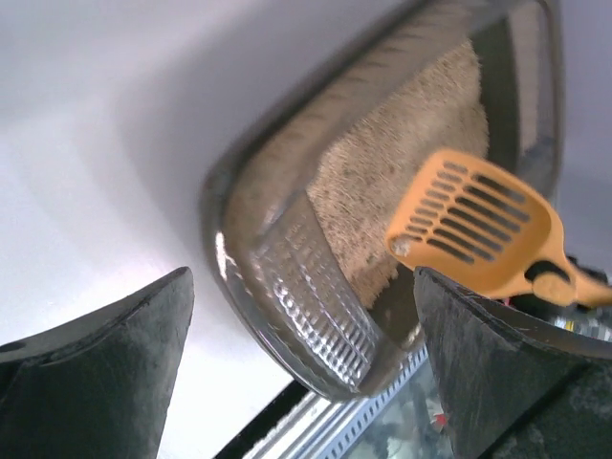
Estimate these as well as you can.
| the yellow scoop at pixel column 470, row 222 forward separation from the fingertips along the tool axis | 118 millimeters |
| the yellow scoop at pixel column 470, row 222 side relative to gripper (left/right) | Right |
